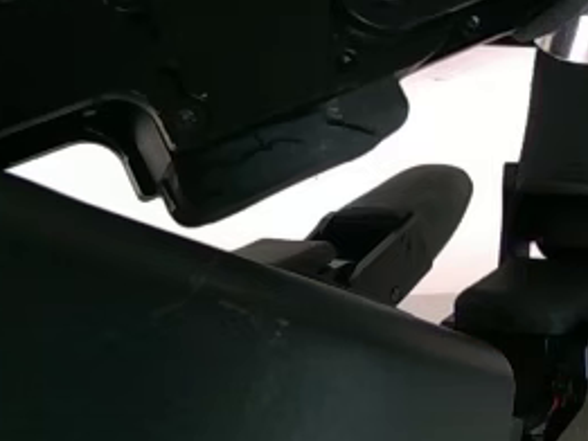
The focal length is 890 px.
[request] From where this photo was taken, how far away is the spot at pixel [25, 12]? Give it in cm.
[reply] roughly 7.8 centimeters
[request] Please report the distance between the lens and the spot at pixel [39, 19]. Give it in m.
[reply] roughly 0.078 meters
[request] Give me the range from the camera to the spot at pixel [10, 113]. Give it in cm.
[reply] roughly 7.8 centimeters
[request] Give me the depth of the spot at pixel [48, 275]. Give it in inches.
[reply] roughly 2.4 inches
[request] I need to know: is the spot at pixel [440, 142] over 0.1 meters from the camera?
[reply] yep
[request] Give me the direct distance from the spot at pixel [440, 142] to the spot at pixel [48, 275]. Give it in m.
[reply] roughly 0.305 meters
